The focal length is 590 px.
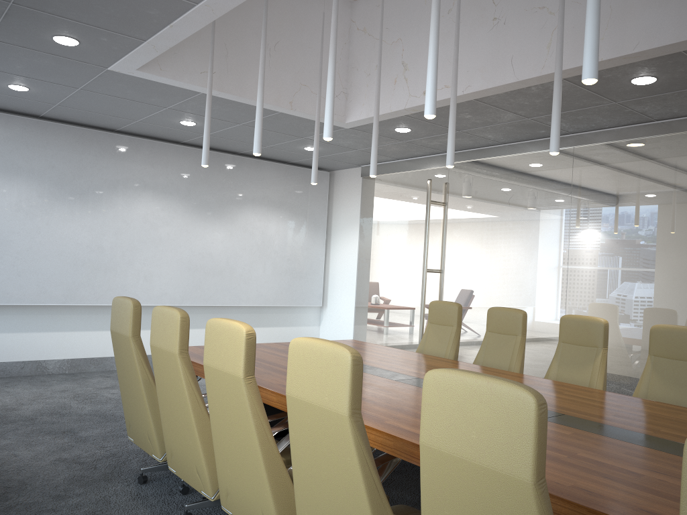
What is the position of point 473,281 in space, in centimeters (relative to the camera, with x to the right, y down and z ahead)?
(183, 34, 839)

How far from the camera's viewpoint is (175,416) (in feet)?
12.2

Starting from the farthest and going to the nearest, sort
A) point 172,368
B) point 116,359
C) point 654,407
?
point 116,359, point 654,407, point 172,368

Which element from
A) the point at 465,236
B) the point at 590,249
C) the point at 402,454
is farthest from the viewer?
the point at 465,236

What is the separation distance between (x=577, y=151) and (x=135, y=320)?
5589 millimetres

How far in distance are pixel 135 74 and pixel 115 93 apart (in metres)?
0.94

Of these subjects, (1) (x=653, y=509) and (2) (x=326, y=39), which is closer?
(1) (x=653, y=509)

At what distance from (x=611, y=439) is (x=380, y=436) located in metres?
1.21

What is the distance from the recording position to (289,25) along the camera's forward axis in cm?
681

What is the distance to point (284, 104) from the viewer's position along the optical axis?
22.3 ft

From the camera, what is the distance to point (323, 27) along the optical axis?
6.73 meters

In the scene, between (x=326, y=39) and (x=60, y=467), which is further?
(x=326, y=39)

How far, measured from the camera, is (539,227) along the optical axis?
300 inches

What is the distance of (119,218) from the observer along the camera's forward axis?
8606mm

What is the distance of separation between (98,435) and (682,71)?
6.10 m

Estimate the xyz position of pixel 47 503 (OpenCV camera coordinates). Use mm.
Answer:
(-2007, 1666, 4031)

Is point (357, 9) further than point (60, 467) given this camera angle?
Yes

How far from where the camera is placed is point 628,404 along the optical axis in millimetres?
4027

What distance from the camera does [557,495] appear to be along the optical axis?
224 centimetres

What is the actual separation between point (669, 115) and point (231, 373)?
5.58m

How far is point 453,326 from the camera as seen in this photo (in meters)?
6.35

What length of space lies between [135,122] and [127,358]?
4714 millimetres

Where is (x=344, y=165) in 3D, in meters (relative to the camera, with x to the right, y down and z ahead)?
(0.02, -1.62, 10.52)
